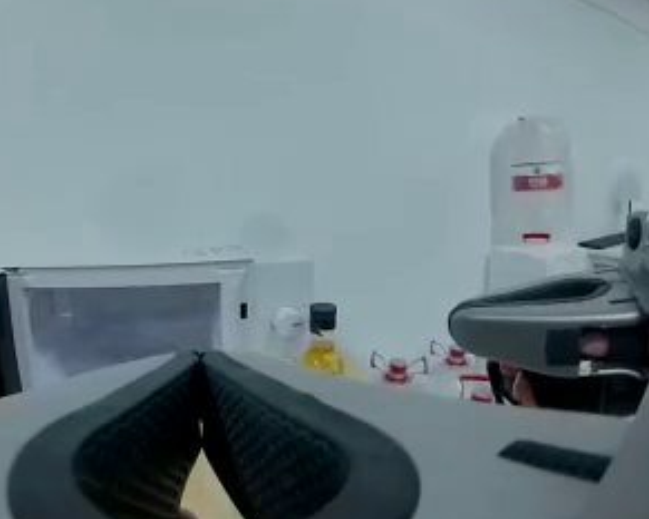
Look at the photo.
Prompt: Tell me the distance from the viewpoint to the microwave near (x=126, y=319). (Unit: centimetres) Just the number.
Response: 63.1

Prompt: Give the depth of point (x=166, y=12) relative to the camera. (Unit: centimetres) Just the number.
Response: 83.0

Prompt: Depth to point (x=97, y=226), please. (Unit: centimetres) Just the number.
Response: 87.9

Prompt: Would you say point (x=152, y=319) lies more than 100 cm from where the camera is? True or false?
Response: false

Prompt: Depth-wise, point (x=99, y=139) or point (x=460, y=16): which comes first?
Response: point (x=99, y=139)

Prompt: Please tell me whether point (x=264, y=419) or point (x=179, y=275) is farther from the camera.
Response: point (x=179, y=275)

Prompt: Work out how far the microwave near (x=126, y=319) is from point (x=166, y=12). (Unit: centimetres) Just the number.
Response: 98.3

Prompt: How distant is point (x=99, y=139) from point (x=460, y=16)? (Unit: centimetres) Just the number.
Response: 153.5

